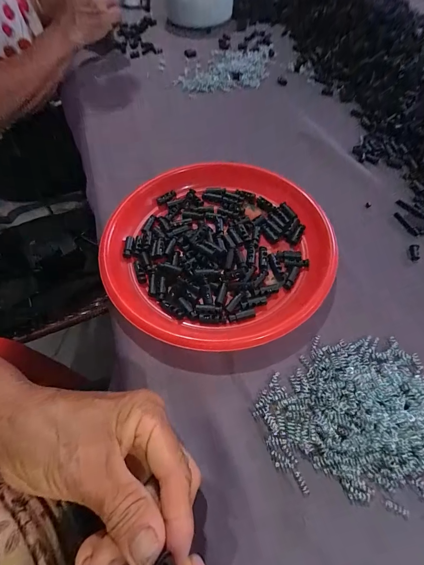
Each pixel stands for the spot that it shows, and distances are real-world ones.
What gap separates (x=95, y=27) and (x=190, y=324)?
1.929ft

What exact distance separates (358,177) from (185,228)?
23.3cm

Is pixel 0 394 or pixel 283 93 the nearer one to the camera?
pixel 0 394

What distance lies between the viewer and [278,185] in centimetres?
32.7

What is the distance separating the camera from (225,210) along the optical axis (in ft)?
1.075

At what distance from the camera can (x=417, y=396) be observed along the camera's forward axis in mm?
220

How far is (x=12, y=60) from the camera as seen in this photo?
44.6 centimetres

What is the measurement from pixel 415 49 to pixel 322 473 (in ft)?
1.937

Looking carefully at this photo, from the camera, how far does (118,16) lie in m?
0.506

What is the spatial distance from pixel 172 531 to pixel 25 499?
165mm

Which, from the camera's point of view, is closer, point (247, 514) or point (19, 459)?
point (19, 459)

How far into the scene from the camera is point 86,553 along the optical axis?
0.470ft

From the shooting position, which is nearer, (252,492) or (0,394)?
(0,394)

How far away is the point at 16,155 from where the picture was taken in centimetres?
57.8

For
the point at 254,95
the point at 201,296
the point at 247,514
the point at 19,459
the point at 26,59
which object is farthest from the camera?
the point at 254,95

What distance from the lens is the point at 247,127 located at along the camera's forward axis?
623 mm

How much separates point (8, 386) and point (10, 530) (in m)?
0.121

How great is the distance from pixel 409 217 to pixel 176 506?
352 mm

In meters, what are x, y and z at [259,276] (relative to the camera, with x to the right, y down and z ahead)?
(0.046, -0.006, 0.278)

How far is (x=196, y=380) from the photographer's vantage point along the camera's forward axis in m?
0.240

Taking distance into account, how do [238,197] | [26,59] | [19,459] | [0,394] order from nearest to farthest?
[19,459], [0,394], [238,197], [26,59]

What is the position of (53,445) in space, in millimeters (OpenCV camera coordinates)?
(-79, 81, 143)

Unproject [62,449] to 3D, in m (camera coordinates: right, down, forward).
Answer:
(-0.074, 0.082, 0.141)
